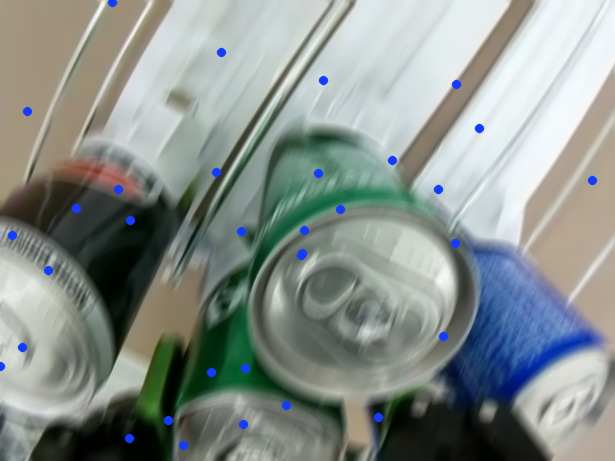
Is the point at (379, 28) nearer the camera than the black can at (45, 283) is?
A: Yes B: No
B
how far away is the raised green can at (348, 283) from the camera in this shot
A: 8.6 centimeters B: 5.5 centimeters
A
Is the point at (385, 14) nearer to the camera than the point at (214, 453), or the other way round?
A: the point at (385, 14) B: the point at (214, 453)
B
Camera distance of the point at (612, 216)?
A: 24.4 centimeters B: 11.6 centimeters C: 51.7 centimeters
A
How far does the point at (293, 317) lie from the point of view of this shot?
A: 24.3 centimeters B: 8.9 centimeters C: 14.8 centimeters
B
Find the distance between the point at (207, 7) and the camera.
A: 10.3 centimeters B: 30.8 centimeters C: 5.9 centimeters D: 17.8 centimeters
D
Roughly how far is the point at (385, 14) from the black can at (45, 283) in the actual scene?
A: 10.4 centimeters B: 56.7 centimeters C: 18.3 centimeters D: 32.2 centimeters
C
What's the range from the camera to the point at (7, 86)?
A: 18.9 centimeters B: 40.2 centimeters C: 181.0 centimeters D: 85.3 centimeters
A
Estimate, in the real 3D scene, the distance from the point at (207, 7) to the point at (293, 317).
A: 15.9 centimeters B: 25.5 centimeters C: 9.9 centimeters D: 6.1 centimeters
A
